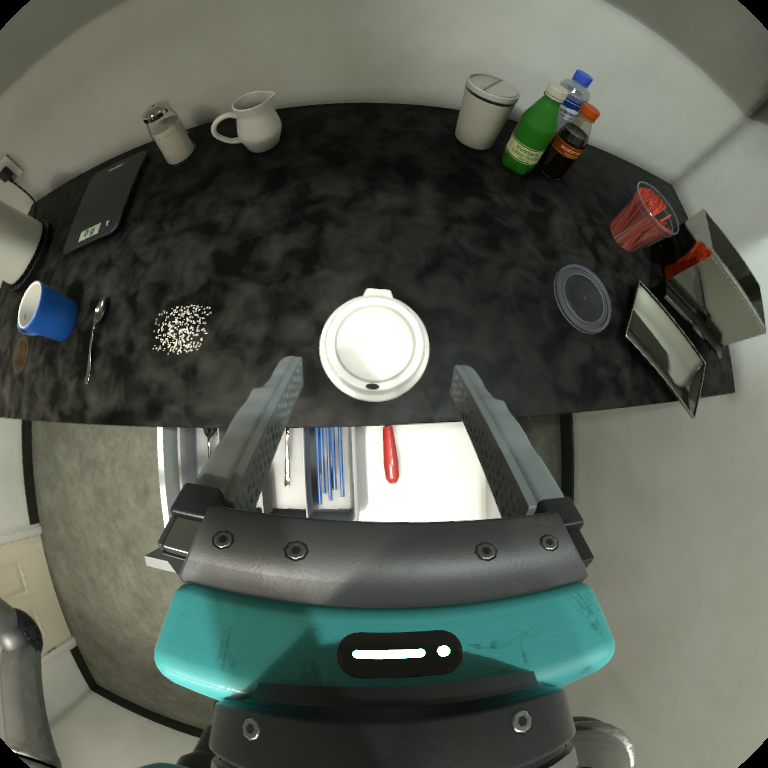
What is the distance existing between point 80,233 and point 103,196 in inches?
3.42

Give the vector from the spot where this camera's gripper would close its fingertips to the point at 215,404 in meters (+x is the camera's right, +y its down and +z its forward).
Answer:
(-0.203, 0.030, 0.179)

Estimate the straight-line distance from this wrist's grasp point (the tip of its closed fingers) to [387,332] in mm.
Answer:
88

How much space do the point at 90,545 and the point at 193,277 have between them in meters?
1.778

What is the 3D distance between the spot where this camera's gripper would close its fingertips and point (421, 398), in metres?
0.202

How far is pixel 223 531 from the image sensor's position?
0.053 m

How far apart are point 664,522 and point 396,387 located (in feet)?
3.308

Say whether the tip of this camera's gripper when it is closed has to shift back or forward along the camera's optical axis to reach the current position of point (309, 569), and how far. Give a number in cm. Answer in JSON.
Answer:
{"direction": "back", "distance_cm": 11.9}

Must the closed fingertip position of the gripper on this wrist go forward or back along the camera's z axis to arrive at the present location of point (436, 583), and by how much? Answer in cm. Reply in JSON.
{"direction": "back", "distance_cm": 12.0}

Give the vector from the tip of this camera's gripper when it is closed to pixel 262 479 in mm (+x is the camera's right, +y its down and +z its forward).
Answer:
(-38, 38, -69)

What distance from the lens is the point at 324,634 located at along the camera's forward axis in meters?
0.037

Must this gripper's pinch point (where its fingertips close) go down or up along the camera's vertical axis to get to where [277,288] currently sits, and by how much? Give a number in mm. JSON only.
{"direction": "up", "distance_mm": 116}

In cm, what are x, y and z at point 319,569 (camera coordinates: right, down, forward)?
(-1.2, 3.3, 4.9)

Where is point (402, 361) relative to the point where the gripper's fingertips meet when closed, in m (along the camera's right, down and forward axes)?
(0.018, -0.013, 0.078)

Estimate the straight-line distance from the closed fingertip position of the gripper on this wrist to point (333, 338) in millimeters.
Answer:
86

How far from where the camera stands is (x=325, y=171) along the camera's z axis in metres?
0.403

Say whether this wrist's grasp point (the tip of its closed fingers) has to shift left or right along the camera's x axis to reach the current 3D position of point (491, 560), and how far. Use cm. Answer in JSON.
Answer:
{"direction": "right", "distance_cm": 2.4}

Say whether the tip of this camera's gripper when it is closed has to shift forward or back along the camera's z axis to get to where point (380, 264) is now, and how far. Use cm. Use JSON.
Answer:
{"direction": "forward", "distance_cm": 21.6}

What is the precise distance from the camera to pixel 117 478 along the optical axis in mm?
1078

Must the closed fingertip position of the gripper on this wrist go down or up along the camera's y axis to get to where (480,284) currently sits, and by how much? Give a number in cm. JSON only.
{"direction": "up", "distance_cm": 12.7}
